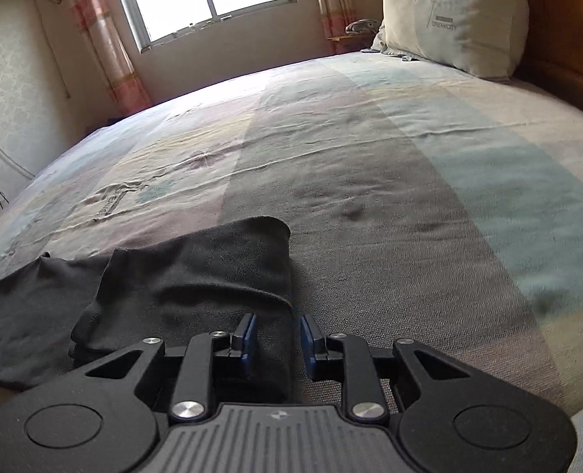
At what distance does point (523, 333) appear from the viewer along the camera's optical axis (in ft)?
0.469

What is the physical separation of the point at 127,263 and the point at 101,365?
20.4 centimetres

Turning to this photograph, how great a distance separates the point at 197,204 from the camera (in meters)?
0.362

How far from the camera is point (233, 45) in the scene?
2.154m

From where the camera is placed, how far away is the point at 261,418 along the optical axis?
0.052 m

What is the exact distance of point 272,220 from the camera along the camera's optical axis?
24.4cm

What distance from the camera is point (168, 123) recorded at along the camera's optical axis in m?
0.822

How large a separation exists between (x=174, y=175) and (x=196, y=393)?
1.519 feet

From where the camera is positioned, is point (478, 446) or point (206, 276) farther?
point (206, 276)

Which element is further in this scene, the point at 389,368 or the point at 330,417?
the point at 389,368

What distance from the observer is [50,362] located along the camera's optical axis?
7.55 inches

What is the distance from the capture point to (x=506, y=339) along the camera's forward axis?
14.5 centimetres

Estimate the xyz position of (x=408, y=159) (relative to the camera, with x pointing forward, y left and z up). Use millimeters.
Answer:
(328, -135, 90)

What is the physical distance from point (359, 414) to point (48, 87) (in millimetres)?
2916

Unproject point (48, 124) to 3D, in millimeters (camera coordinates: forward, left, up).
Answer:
(1756, 1927, 934)

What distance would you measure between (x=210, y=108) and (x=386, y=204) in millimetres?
710

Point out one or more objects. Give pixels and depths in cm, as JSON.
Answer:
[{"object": "pillow", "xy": [453, 18], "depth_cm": 56.1}, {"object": "dark grey garment", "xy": [191, 272], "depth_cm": 22.6}, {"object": "striped bedspread", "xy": [371, 153], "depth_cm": 35.3}]

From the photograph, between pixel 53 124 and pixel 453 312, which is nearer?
pixel 453 312
